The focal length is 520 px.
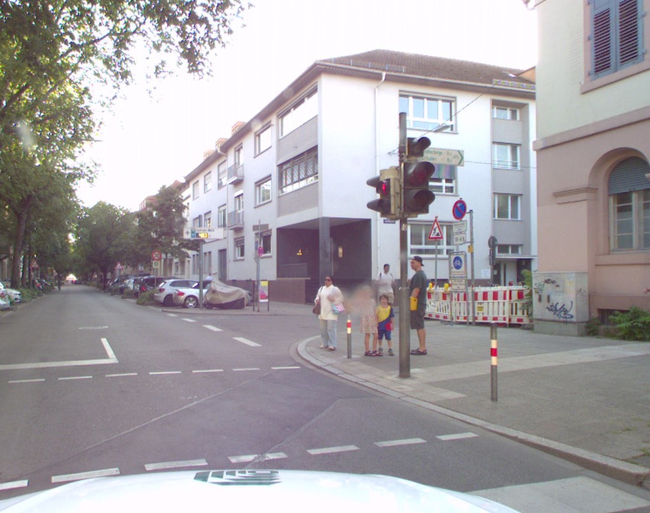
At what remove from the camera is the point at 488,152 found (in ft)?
91.8

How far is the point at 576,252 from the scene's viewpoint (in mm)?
13043

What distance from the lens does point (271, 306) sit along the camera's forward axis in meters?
23.9

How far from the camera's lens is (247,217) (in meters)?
32.8

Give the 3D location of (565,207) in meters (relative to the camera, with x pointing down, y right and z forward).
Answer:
(-1.11, 5.35, 13.36)

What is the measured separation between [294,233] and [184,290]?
7.49 meters

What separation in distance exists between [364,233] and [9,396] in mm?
20312

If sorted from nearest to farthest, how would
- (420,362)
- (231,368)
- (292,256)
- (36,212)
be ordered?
1. (231,368)
2. (420,362)
3. (292,256)
4. (36,212)

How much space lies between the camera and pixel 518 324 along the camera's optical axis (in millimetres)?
15186

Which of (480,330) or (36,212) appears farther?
(36,212)

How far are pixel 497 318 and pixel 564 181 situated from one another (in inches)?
157

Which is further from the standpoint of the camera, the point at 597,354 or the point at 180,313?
the point at 180,313

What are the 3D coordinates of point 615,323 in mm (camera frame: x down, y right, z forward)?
(1429, 5947, 12351)

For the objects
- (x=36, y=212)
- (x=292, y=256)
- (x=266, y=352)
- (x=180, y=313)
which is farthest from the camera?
(x=36, y=212)

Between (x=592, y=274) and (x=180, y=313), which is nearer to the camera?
(x=592, y=274)

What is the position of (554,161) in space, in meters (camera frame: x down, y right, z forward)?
(-2.21, 5.20, 13.62)

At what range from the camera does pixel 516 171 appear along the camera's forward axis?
29.2 meters

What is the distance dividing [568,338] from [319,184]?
14.1m

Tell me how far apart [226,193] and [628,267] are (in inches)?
1132

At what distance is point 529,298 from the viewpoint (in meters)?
14.1

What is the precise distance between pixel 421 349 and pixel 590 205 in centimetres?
564

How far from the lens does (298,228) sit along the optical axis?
94.2 ft

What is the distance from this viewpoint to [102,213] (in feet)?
193
